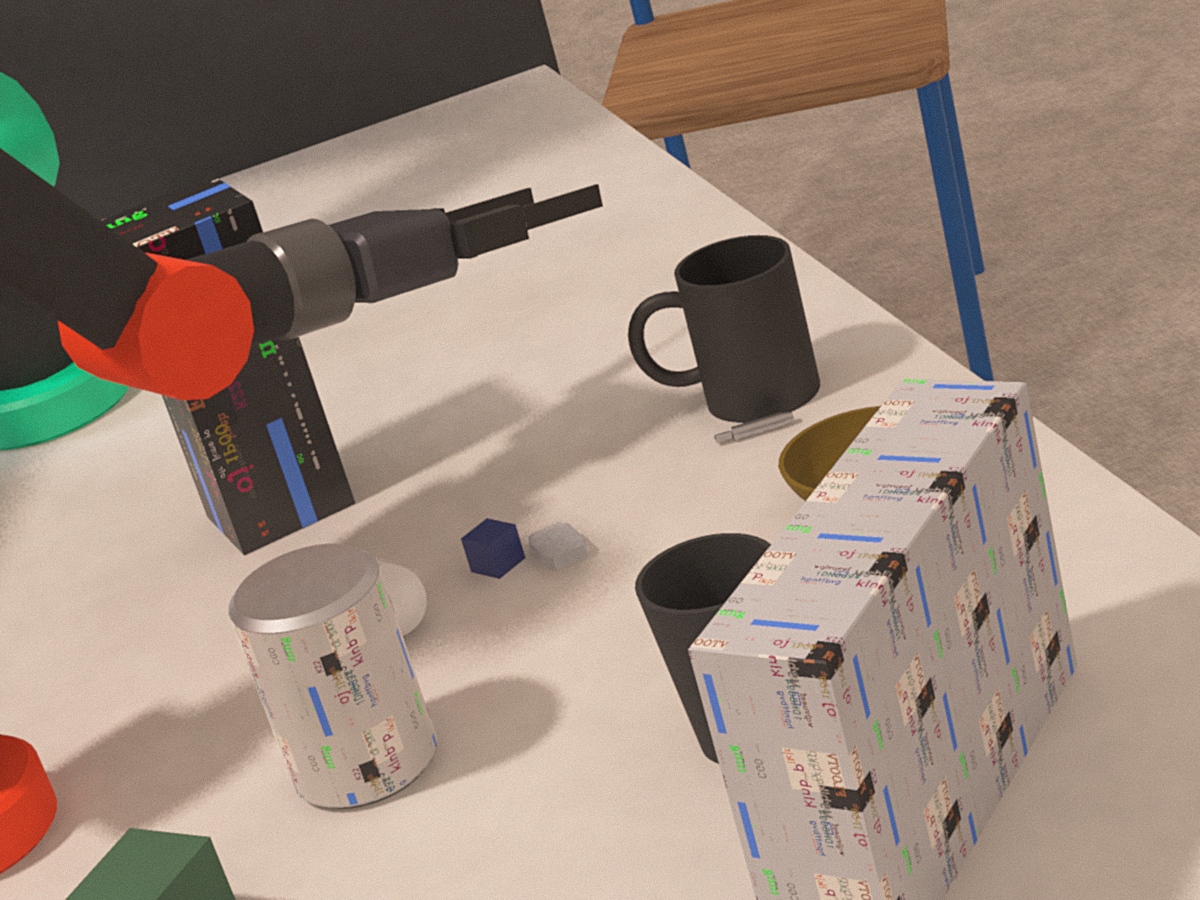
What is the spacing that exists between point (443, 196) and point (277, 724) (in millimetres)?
811

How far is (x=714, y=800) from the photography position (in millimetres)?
1029

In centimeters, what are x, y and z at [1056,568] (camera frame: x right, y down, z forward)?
(20.5, 5.3, 102.2)

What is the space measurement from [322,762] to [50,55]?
1021mm

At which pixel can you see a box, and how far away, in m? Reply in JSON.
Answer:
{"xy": [892, 652], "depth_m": 0.878}

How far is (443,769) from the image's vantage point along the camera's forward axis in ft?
3.622

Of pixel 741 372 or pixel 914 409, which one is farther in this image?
pixel 741 372

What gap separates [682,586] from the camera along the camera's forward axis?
105.6cm

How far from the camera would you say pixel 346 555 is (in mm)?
1084

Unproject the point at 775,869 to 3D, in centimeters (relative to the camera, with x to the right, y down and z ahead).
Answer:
(7.0, 16.7, 90.2)

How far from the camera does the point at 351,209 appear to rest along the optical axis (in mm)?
1845

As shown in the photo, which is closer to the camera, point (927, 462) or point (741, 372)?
point (927, 462)

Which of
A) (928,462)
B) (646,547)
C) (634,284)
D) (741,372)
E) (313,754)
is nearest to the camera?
(928,462)

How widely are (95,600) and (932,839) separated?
617 mm

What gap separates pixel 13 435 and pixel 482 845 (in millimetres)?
664

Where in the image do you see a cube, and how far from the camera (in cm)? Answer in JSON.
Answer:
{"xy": [493, 548], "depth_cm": 124.7}

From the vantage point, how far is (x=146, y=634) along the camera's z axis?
129.8 cm

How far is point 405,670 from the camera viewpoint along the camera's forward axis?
42.79 inches

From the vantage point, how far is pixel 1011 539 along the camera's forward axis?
975 mm
